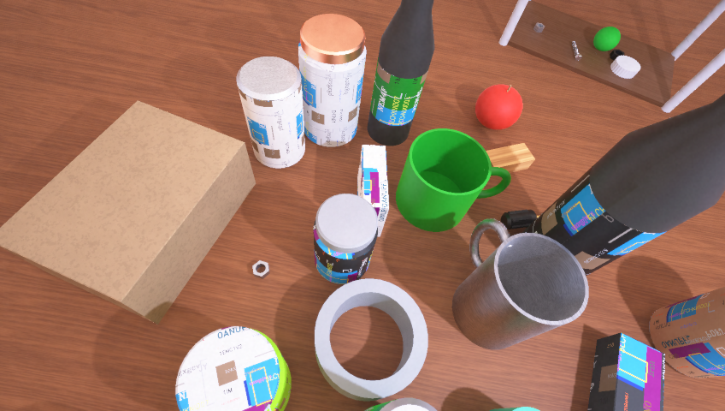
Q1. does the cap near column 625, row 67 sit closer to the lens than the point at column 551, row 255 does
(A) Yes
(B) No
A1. (B)

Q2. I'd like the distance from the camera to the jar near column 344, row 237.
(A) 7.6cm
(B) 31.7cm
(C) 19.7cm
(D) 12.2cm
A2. (B)

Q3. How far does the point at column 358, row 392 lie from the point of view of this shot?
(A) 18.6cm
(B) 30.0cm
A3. (B)

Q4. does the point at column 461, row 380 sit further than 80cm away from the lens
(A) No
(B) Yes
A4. (A)

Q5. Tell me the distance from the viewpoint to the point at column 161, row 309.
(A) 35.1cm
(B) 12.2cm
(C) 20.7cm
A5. (A)

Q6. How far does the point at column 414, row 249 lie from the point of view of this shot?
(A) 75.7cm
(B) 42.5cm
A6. (B)

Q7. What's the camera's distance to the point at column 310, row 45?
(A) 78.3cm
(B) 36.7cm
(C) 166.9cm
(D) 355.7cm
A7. (B)

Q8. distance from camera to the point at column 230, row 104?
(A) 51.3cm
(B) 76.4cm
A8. (A)

